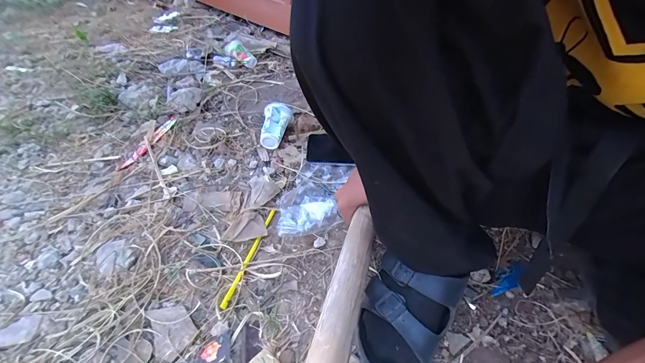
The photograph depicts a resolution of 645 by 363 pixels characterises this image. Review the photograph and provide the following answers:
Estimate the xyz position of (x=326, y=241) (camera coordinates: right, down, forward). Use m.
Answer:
(0.007, 0.098, 0.519)

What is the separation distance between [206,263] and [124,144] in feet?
1.38

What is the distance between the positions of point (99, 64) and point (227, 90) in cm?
59.5

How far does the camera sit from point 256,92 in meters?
0.87

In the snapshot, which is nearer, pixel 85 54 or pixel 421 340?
pixel 421 340

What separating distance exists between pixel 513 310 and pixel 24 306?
26.72 inches

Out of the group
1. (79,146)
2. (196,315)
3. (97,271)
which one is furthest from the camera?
(79,146)

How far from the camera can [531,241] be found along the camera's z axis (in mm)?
491

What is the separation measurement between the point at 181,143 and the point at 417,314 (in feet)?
1.98

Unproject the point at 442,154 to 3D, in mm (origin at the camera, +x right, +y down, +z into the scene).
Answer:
(80, -18, 209)

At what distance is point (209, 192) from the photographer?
60.7 centimetres

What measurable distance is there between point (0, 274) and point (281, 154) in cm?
49.8

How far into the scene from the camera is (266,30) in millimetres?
1315

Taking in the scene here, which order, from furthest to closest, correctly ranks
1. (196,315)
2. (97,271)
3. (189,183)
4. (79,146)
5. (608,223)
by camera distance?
(79,146), (189,183), (97,271), (196,315), (608,223)

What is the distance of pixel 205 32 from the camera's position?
1.37 m

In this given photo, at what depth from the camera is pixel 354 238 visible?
410mm

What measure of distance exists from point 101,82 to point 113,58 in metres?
0.24

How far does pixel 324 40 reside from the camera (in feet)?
0.53

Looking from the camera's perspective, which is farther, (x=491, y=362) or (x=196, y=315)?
(x=196, y=315)

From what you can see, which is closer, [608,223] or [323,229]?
[608,223]

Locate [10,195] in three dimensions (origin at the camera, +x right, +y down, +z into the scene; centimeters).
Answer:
(-60.3, 2.8, 60.9)

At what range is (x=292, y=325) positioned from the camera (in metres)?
0.41

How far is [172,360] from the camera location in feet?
1.26
